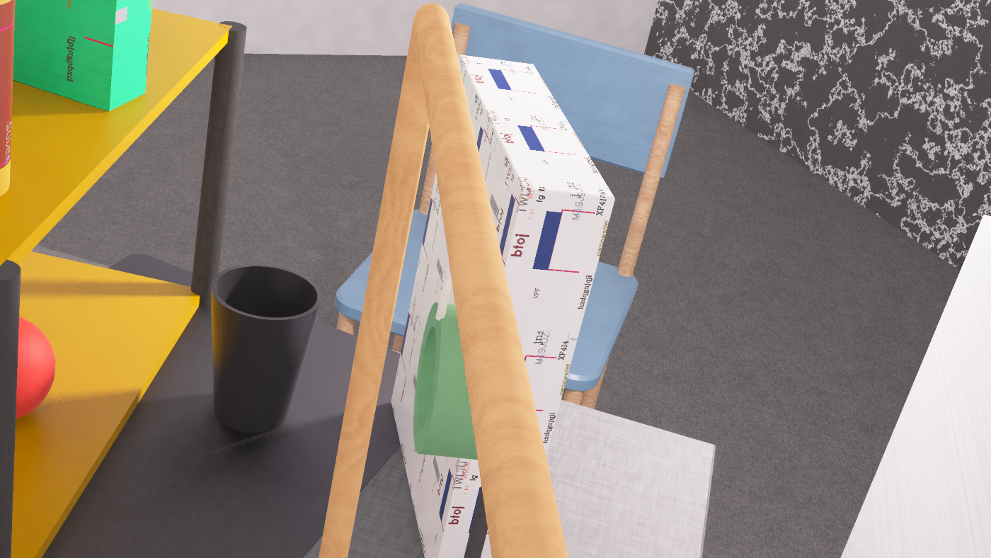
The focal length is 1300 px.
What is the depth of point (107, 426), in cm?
84.5
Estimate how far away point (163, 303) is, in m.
0.990
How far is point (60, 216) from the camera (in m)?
0.645
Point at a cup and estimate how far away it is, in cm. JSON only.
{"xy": [259, 344], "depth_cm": 84.2}
